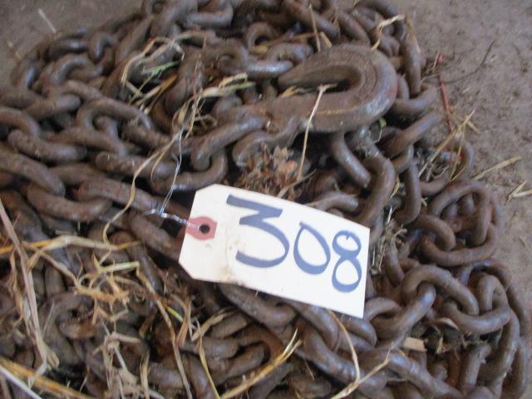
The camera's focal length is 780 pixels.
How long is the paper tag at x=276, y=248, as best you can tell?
around 4.2 inches
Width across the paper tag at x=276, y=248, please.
around 2.1 inches
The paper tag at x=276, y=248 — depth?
around 17.7 inches
